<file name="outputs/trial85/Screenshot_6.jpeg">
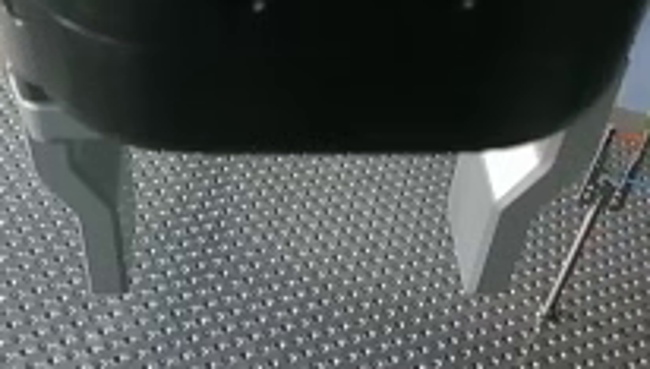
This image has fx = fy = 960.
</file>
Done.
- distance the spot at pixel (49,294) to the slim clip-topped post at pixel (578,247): 0.387 m.
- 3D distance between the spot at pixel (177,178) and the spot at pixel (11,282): 0.197 m.
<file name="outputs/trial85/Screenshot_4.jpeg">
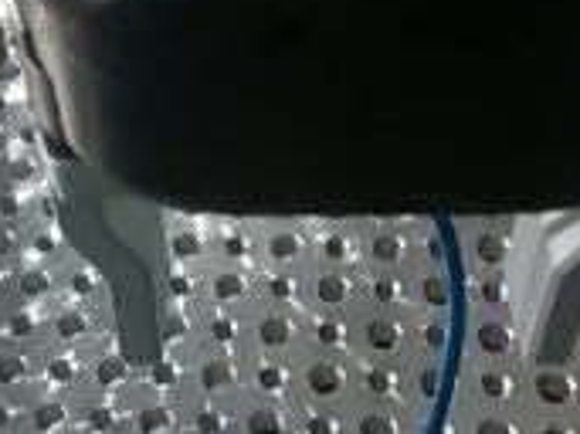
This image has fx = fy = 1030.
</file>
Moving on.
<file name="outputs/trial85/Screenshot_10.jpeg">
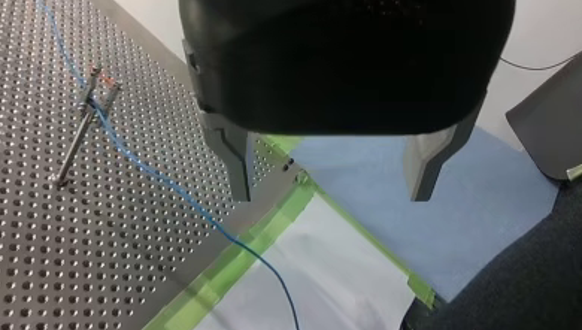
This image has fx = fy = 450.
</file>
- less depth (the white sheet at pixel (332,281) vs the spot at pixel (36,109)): The spot at pixel (36,109).
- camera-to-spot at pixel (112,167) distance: 0.607 m.
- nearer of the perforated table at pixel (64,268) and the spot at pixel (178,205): The perforated table at pixel (64,268).
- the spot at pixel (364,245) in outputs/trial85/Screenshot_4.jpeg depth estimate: 0.285 m.
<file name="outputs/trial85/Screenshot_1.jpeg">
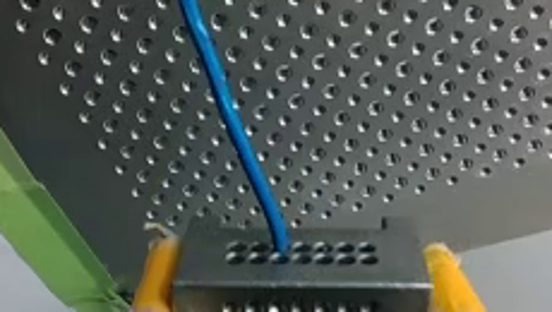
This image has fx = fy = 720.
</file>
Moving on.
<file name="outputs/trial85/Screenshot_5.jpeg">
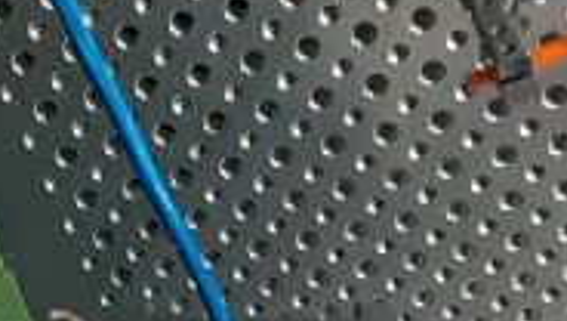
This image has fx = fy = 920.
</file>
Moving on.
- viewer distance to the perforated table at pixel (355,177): 0.356 m.
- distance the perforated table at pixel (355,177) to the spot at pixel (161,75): 0.083 m.
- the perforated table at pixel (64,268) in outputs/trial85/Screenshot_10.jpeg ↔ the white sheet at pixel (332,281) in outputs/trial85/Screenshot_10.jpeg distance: 0.403 m.
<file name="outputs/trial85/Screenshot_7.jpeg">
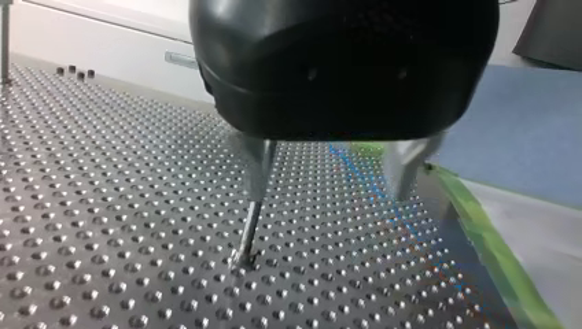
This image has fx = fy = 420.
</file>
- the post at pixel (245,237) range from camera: 0.277 m.
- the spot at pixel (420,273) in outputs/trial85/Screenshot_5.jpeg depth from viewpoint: 0.380 m.
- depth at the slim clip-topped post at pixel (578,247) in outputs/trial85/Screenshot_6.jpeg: 0.724 m.
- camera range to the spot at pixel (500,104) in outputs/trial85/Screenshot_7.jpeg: 0.951 m.
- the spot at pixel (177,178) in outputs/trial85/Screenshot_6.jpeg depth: 0.825 m.
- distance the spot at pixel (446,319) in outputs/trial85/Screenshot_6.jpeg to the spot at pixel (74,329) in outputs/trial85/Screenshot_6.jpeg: 0.283 m.
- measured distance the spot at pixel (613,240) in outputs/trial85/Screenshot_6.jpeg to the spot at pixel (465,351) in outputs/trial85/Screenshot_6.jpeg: 0.233 m.
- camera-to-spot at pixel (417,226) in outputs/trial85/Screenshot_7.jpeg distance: 0.412 m.
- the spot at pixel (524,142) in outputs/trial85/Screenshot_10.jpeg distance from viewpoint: 1.233 m.
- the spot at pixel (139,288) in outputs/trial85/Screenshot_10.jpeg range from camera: 0.515 m.
